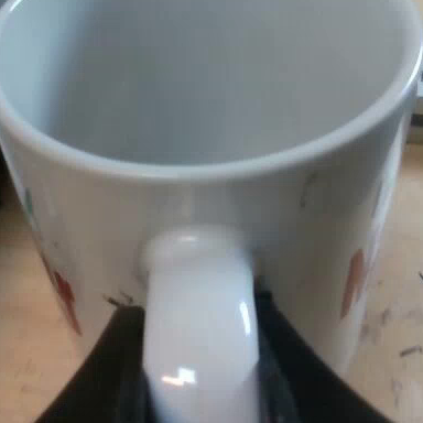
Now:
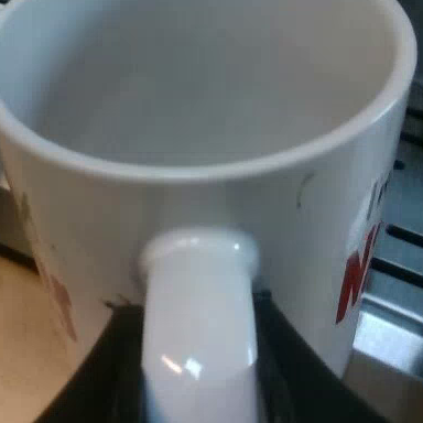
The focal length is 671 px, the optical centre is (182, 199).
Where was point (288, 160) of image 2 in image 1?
moved
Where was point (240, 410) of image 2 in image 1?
moved
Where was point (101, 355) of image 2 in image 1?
on the gripper
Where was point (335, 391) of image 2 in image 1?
on the gripper
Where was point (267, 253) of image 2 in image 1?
moved
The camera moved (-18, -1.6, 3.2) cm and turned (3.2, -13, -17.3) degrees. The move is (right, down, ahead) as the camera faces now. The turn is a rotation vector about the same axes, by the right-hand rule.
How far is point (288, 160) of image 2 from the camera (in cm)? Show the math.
Same point in image 1: it moved, so can't triangulate
Depth ≈ 10.3 cm
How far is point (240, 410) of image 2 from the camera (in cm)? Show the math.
Same point in image 1: it moved, so can't triangulate
Depth ≈ 8.5 cm
